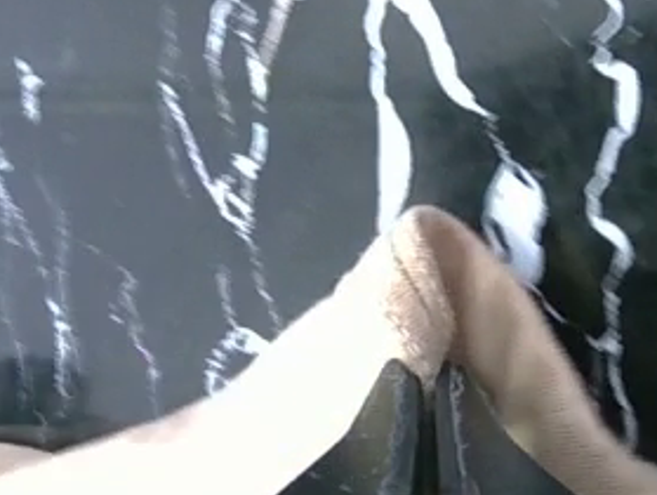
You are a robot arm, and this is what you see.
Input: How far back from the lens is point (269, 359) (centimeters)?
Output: Approximately 20.0 centimeters.
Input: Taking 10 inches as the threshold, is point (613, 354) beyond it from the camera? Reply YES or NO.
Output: NO.
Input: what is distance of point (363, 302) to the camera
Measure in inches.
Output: Approximately 6.7 inches.
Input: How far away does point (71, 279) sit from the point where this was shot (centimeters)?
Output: Approximately 25.6 centimeters.
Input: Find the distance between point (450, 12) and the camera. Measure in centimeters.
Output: Approximately 15.4 centimeters.
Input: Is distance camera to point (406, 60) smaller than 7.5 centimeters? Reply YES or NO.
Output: NO.
